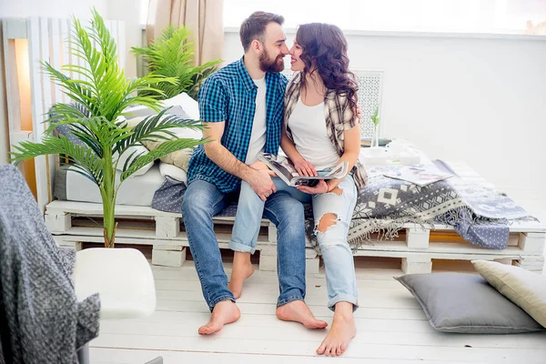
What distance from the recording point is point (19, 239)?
4.46 feet

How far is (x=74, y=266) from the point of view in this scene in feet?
5.60

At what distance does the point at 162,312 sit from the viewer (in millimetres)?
2340

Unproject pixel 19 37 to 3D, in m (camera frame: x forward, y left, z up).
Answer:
(2.44, 0.95, 0.54)

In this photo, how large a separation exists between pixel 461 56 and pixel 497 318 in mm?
2494

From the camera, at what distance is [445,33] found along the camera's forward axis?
422cm

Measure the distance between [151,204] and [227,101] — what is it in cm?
58

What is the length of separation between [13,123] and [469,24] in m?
3.19

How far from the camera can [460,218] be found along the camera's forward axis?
268 centimetres

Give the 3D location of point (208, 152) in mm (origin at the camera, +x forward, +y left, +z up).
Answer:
(2514, 248, 114)

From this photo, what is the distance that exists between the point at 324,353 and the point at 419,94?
105 inches

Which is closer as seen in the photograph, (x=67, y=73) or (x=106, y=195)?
(x=106, y=195)

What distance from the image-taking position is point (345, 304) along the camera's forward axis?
2.22 metres

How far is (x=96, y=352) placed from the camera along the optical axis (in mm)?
2043

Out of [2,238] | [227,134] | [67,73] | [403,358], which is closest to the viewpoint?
[2,238]

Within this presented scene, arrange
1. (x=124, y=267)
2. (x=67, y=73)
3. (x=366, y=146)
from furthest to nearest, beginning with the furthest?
(x=366, y=146) > (x=67, y=73) > (x=124, y=267)

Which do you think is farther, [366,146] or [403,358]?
[366,146]

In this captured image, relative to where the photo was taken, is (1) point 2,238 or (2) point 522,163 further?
(2) point 522,163

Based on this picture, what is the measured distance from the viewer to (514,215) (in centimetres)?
276

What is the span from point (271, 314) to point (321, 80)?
0.91 m

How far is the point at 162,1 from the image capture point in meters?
4.21

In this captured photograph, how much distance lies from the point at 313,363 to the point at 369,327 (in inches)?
13.4

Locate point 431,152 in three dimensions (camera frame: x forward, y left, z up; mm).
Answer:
(4426, -1079, 201)
